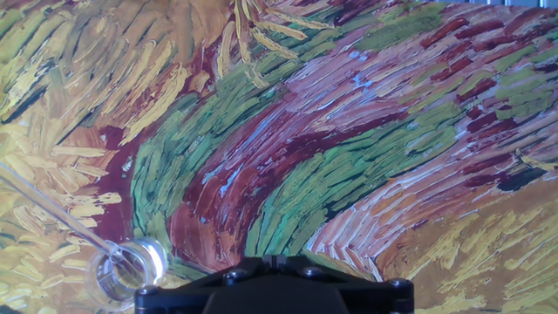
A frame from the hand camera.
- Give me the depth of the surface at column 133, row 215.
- Relative to the camera, the surface at column 133, row 215 sits at a depth of 0.422 meters.
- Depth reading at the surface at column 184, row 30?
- In this image, the depth of the surface at column 184, row 30 is roughly 0.428 meters.
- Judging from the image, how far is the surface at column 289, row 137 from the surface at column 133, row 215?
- The actual distance between the surface at column 289, row 137 and the surface at column 133, row 215 is close to 0.187 meters.
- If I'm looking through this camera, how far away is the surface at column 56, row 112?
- The depth of the surface at column 56, row 112 is 0.426 meters.
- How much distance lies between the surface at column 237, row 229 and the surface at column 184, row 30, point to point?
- Straight-line distance, the surface at column 237, row 229 to the surface at column 184, row 30: 0.222 meters.
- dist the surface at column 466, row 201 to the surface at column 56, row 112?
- The segment joining the surface at column 466, row 201 and the surface at column 56, row 112 has a length of 0.450 meters.
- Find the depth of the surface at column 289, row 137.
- From the viewpoint of this photo, the surface at column 289, row 137 is 0.425 meters away.
